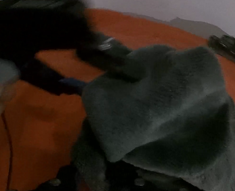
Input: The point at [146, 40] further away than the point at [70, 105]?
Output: Yes.
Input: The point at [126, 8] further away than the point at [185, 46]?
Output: Yes.
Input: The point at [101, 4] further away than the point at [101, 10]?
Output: Yes.
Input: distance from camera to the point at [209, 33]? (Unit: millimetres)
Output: 913 mm.
